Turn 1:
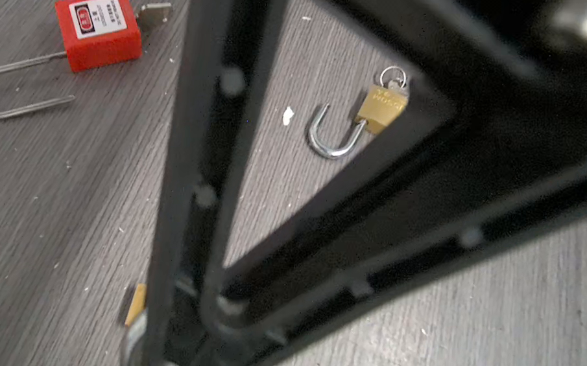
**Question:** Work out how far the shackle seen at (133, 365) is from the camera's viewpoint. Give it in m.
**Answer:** 0.078 metres.

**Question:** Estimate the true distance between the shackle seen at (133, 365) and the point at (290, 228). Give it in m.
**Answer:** 0.039 metres.

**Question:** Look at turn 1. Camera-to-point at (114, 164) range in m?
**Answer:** 0.231 metres.

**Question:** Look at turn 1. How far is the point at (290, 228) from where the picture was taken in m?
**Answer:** 0.079 metres.

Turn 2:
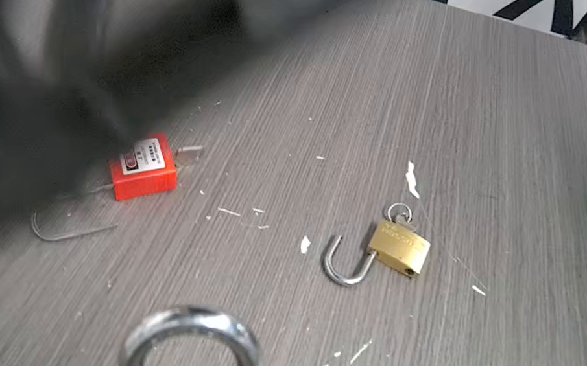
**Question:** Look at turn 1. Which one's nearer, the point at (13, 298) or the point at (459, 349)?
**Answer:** The point at (13, 298).

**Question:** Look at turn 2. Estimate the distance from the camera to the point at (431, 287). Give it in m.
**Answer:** 0.318 metres.

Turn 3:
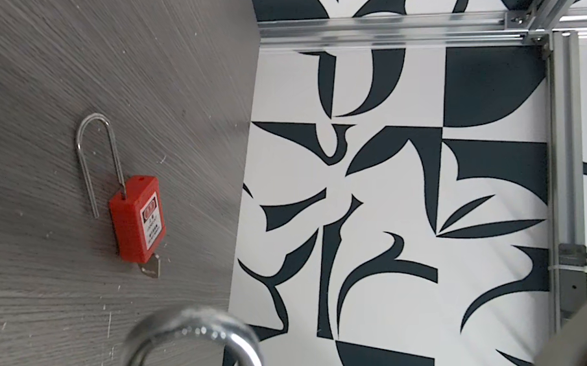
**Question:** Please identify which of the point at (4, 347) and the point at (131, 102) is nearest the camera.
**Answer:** The point at (4, 347).

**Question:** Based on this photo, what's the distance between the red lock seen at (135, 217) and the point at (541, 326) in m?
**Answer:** 0.611 metres.

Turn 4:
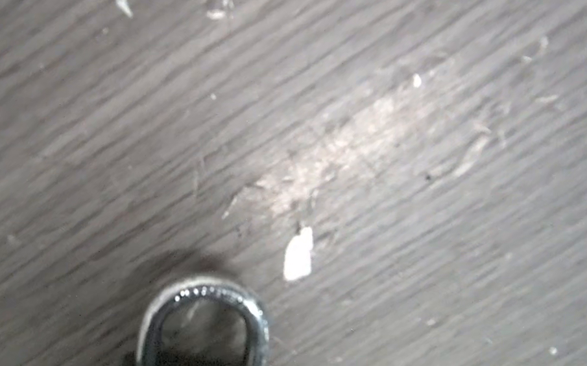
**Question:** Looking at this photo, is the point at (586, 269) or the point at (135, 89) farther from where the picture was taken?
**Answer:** The point at (586, 269).

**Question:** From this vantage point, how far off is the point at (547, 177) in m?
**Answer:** 0.108 metres.

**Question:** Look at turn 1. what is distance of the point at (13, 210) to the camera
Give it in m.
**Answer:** 0.202 metres.

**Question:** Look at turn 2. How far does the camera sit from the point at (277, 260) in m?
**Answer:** 0.300 metres.

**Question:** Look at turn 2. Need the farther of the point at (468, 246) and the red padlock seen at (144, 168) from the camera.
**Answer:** The point at (468, 246).

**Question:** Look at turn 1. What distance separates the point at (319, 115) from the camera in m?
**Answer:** 0.281 metres.

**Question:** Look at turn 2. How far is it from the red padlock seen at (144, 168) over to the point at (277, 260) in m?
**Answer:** 0.110 metres.

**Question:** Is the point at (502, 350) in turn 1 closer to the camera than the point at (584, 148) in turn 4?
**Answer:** No.

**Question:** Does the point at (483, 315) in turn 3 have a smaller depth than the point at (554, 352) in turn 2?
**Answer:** No.

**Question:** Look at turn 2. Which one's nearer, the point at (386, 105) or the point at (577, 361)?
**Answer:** The point at (577, 361).

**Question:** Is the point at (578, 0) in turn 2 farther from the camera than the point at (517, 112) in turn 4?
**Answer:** Yes.

